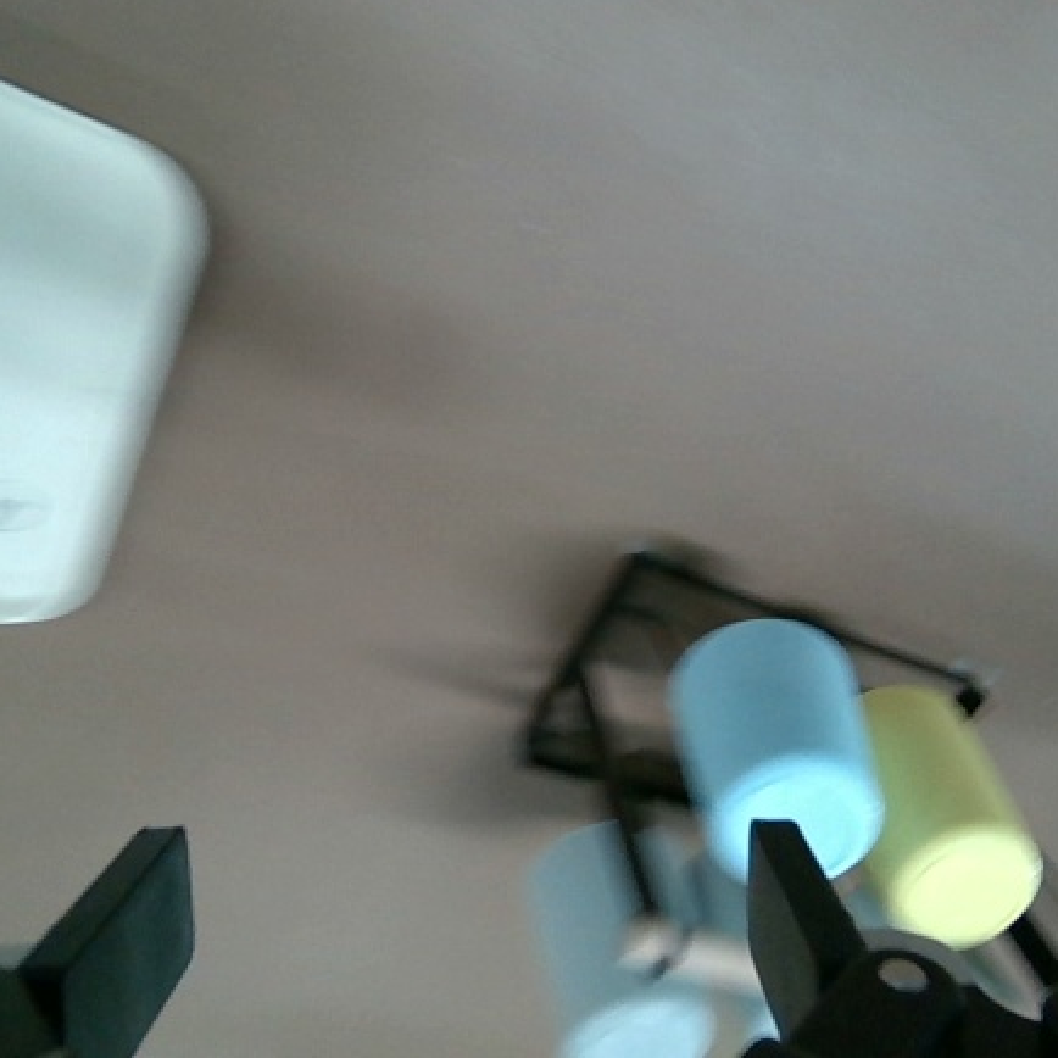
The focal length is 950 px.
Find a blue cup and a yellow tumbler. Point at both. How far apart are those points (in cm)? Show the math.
Blue cup: at (778, 742), depth: about 33.2 cm
Yellow tumbler: at (947, 817), depth: about 35.4 cm
Offset in the image plane: about 7.8 cm
Depth offset = 35.4 - 33.2 = 2.2 cm
Total distance = sqrt(offset in the image plane^2 + depth offset^2) = sqrt(7.8^2 + 2.2^2) = 8.1 cm
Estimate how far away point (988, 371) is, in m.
0.447
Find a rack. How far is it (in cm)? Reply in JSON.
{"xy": [591, 717], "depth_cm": 44.1}
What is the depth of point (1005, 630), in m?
0.520
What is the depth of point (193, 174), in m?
0.356
